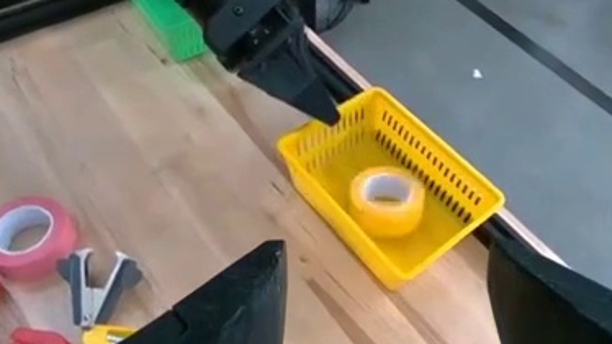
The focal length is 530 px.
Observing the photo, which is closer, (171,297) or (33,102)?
(171,297)

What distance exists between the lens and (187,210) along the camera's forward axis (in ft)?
1.48

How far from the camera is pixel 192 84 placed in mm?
540

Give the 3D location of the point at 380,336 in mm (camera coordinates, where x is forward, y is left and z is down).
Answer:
(389, -56, 122)

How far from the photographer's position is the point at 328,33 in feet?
6.39

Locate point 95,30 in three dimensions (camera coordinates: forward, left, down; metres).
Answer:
(0.584, 0.225, -0.153)

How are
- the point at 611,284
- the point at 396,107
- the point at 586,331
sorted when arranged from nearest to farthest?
the point at 586,331, the point at 396,107, the point at 611,284

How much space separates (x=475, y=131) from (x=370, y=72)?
41.6cm

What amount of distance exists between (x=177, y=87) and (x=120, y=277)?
0.703 feet

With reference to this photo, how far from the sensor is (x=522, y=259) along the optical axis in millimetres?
91

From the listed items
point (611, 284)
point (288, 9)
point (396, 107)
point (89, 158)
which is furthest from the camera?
point (611, 284)

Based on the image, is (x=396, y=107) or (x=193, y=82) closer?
(x=396, y=107)

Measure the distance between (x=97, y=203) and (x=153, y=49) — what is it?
7.62 inches

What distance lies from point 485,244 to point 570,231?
120.0 centimetres

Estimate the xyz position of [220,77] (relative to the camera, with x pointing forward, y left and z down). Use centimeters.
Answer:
(54.6, 8.6, -9.6)

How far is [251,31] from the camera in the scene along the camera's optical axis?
348 millimetres

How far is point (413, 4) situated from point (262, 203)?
1829 mm

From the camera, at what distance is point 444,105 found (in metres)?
1.75

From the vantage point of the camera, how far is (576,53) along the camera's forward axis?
6.378 feet

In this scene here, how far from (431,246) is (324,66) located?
0.22 m

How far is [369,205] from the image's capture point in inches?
16.65

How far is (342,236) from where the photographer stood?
424mm

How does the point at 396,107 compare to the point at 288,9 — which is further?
the point at 396,107
